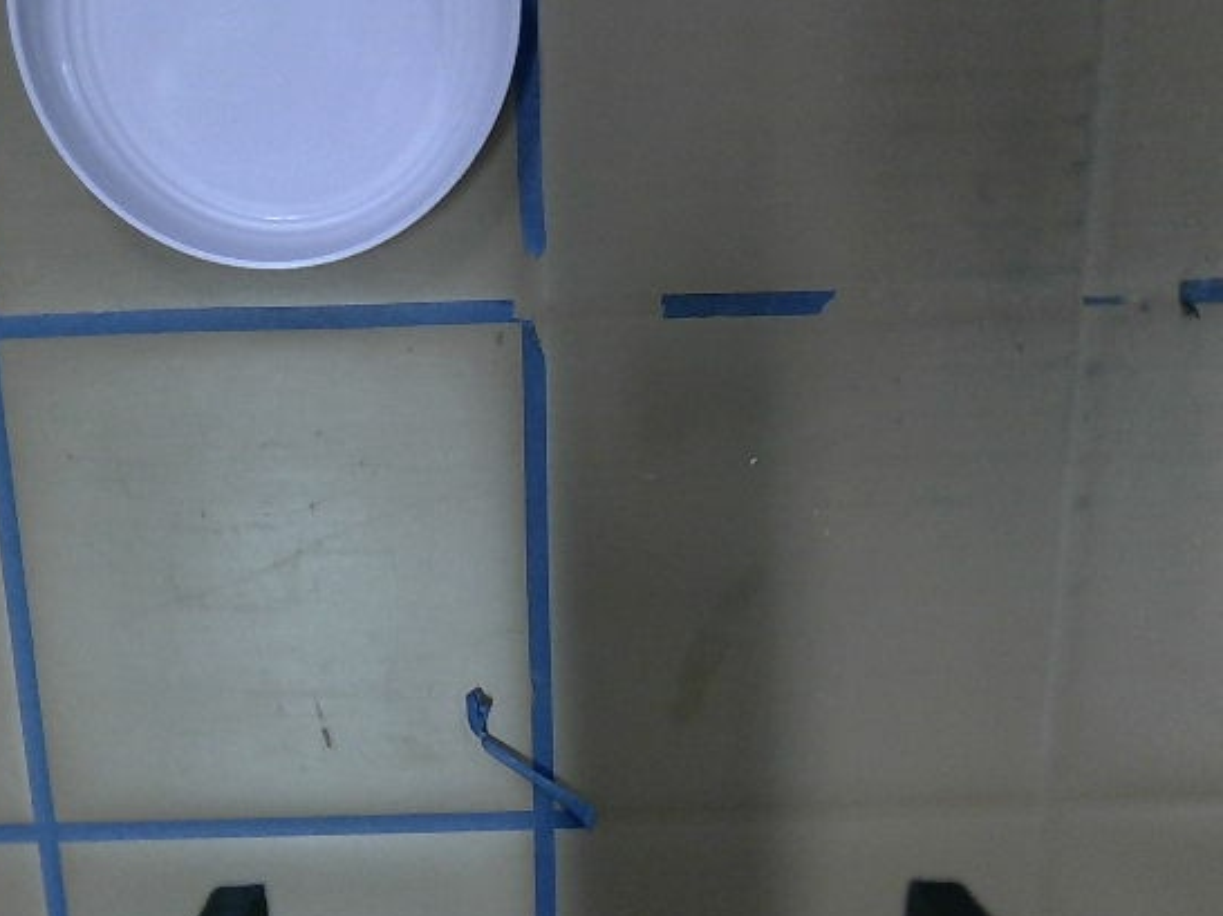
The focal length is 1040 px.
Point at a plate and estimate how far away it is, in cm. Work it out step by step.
Position in the image: (269, 124)
Edges: (43, 124), (493, 124)
Apparent size = 493 - 43 = 450 px
Real size: about 17.8 cm
Distance = focal length * real size / apparent size = 1040 * 17.8 / 450 = 41.1 cm
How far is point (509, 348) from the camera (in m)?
0.453
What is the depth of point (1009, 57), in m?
0.427
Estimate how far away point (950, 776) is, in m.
0.494
